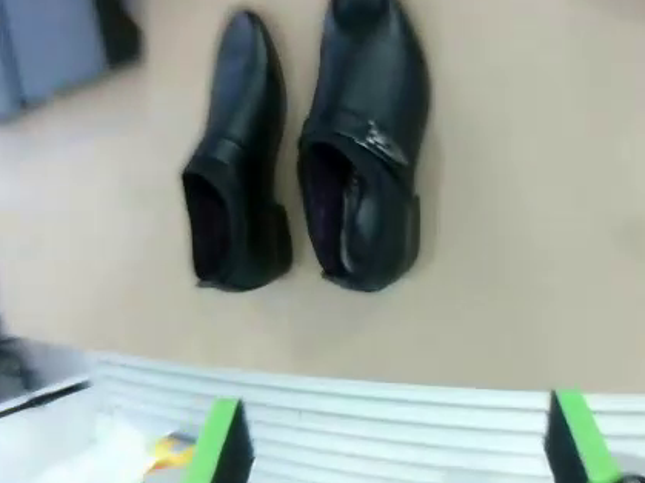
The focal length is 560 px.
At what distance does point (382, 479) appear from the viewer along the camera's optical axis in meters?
0.710

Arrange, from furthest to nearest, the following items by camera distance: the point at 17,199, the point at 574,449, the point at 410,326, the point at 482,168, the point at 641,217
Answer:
the point at 17,199 > the point at 410,326 > the point at 482,168 > the point at 641,217 > the point at 574,449

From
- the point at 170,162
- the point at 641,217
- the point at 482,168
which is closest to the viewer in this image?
the point at 641,217

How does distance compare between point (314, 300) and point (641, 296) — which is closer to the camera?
point (641, 296)

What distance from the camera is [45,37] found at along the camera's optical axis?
620 millimetres

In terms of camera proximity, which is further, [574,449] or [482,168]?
[482,168]

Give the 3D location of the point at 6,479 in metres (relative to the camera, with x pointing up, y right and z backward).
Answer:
(-0.478, -0.663, -0.954)

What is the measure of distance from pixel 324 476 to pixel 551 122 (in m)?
0.591

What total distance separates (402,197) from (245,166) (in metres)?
0.147

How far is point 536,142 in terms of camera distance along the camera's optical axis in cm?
41.5

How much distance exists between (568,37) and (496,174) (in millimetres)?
127

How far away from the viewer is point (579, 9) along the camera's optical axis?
0.378m

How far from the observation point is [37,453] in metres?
1.053

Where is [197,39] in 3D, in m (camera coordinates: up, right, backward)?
(0.221, -0.141, -0.582)

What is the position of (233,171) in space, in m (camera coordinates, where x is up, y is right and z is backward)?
(0.060, -0.078, -0.480)

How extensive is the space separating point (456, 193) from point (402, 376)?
0.590ft

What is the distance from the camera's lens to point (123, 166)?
0.677 metres

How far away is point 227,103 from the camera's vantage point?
505mm

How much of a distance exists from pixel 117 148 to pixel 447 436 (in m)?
0.546

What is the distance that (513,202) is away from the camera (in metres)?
0.432

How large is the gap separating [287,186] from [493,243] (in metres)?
0.209

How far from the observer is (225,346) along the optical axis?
627 millimetres
